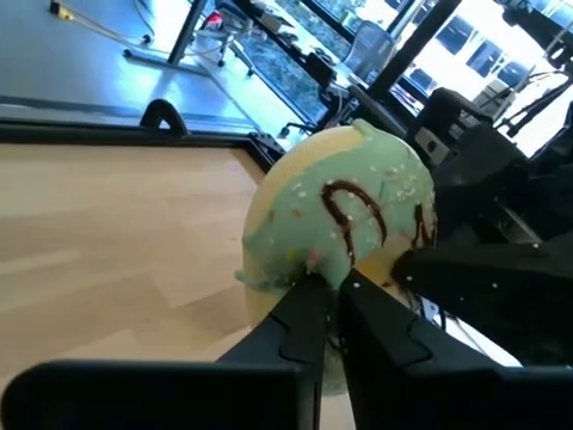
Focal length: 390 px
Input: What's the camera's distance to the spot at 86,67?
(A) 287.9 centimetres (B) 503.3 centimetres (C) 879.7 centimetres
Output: A
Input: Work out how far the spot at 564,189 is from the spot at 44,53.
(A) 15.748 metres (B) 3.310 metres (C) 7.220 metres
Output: B
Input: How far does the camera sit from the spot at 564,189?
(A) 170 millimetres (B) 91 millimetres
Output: A
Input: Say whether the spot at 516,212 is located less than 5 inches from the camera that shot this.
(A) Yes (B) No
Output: B
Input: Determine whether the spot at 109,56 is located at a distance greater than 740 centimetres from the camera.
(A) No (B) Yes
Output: A
